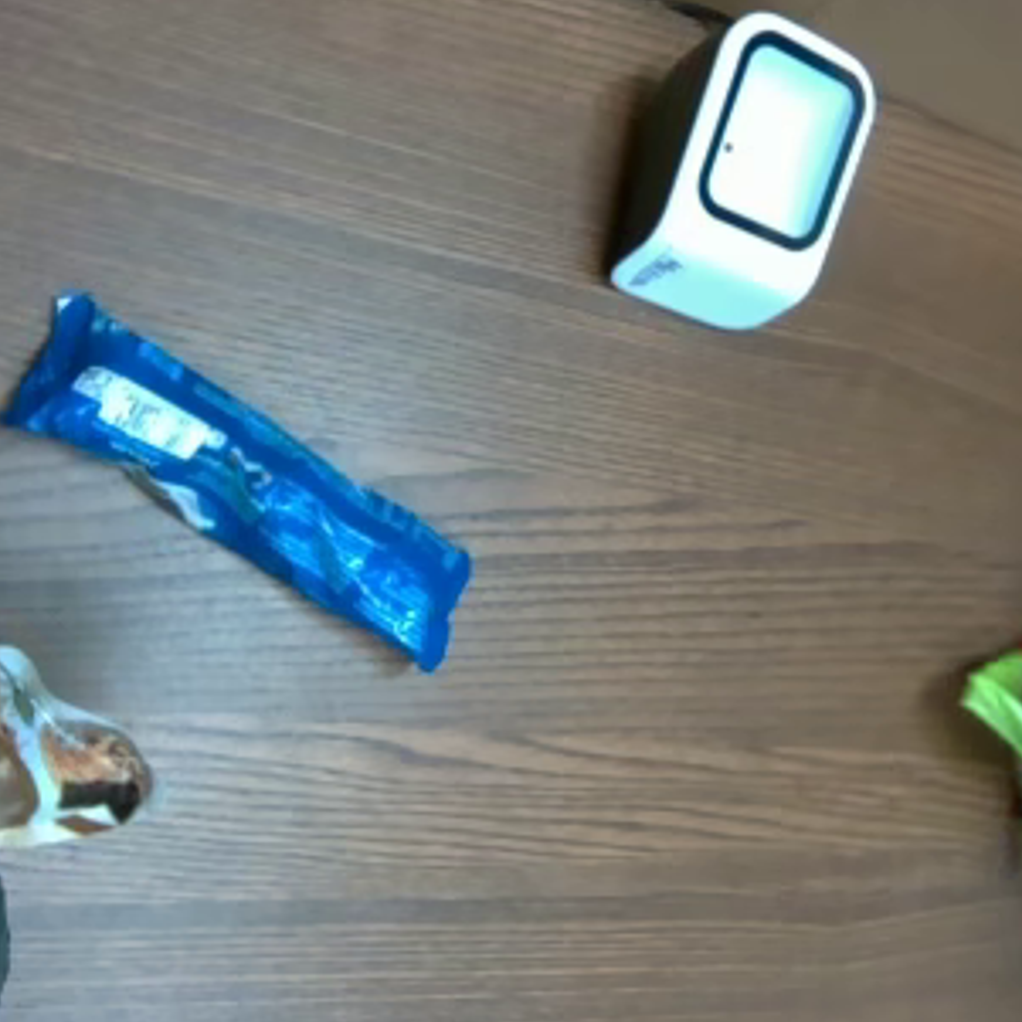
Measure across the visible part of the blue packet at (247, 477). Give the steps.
Physical size ≈ 18.5 cm
Opposite edges: (42, 356), (457, 601)
Apparent size = sqrt((457 - 42)^2 + (601 - 356)^2) = 482 px
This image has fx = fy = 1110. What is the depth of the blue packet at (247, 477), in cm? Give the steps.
Depth = focal length * physical size / apparent size = 1110 * 18.5 / 482 = 42.6 cm
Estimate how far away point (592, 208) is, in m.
0.54
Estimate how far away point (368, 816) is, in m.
0.47
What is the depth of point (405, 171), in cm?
49.7
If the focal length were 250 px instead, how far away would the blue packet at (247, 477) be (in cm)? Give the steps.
Depth = focal length * physical size / apparent size = 250 * 18.5 / 482 = 9.6 cm
